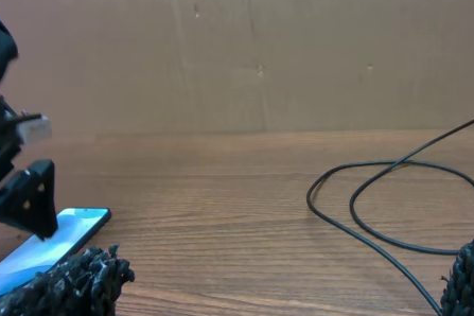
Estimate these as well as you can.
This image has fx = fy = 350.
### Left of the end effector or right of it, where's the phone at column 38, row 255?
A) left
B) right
A) left

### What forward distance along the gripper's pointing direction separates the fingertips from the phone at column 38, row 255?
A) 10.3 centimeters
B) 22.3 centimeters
B) 22.3 centimeters

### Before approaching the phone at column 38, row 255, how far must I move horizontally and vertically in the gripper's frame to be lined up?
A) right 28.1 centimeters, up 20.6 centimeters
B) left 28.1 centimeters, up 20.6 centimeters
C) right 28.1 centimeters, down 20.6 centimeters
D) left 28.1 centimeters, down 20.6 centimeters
D) left 28.1 centimeters, down 20.6 centimeters

